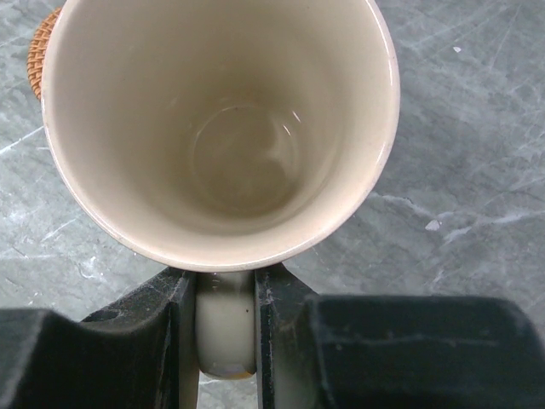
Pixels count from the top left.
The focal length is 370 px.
Work out whether the spot at pixel (376,99) or the spot at pixel (490,287) is the more distant one. Answer in JSON.
=> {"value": "spot at pixel (490,287)"}
So how much further back is the spot at pixel (497,171) than the spot at pixel (168,296), then, in centimetres? Answer in JSON.
=> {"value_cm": 19.4}
So which is further, the spot at pixel (197,128) or the spot at pixel (96,60)? Answer in JSON.
=> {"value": "spot at pixel (197,128)"}
The spot at pixel (242,33) closer than 10 cm to the lens? Answer in JSON.
=> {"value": false}
How far are the spot at pixel (197,128) and the spot at pixel (168,296) from each other, in centimetres? Answer in JSON.
=> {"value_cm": 11.9}
How far apart, point to point, are the spot at pixel (96,60) and the spot at pixel (490,287), in centimetres? Answer in JSON.
=> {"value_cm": 28.7}
